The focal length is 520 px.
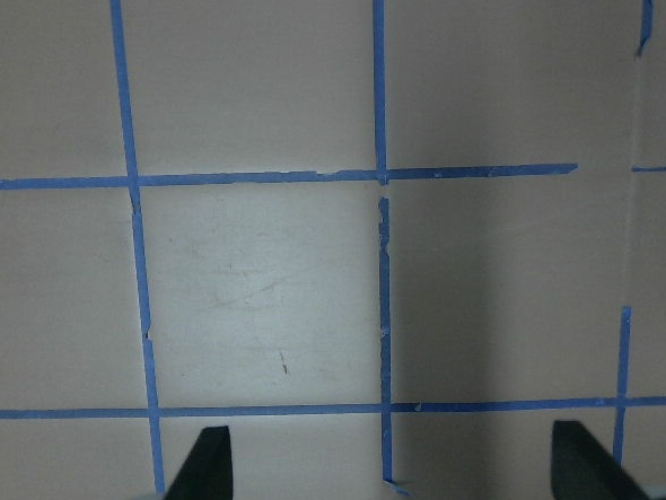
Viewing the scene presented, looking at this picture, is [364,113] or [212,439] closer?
[212,439]

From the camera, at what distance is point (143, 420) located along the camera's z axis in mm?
554

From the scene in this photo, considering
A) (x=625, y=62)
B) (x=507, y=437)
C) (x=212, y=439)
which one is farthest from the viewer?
(x=507, y=437)

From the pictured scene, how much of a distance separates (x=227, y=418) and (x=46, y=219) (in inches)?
10.56

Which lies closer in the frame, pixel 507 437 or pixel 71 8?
pixel 71 8

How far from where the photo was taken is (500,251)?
506mm

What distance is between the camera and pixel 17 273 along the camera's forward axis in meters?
0.530

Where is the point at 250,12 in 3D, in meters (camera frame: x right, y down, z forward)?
(-0.075, -0.216, 0.475)

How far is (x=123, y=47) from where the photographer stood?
0.486 metres

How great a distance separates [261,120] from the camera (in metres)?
0.493

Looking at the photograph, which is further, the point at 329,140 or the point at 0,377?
the point at 0,377

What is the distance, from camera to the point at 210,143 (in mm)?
499

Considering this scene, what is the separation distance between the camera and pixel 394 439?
54.7 centimetres

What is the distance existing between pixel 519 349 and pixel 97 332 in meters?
0.428

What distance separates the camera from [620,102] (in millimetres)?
476

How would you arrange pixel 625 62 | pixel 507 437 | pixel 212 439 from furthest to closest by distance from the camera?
pixel 507 437
pixel 625 62
pixel 212 439

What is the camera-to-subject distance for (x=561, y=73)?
47.4 cm

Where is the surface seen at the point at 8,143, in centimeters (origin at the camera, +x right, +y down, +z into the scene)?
(-31.0, -10.2, 50.6)

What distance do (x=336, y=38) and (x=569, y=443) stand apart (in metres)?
0.425

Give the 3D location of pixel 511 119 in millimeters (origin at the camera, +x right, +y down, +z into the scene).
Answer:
(168, -123, 483)

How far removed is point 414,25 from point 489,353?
0.326 meters

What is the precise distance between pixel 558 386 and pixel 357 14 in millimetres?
415

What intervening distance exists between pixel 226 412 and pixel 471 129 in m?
0.377
